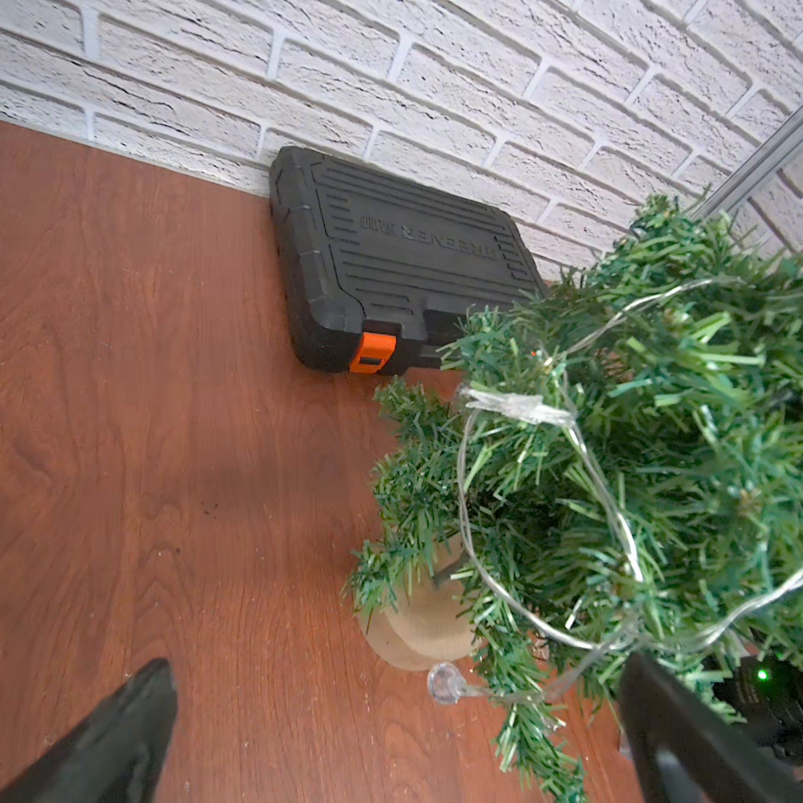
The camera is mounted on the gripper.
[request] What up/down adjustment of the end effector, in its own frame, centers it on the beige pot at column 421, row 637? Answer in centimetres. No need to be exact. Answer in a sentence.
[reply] The TCP, moving up or down in the end effector's frame to center on the beige pot at column 421, row 637, needs to go 19 centimetres down.
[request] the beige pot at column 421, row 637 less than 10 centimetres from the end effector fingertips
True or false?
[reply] false
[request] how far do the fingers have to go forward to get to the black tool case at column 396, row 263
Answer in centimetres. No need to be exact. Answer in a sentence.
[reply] The forward distance from the fingertips along the gripper's axis to the black tool case at column 396, row 263 is 45 centimetres.
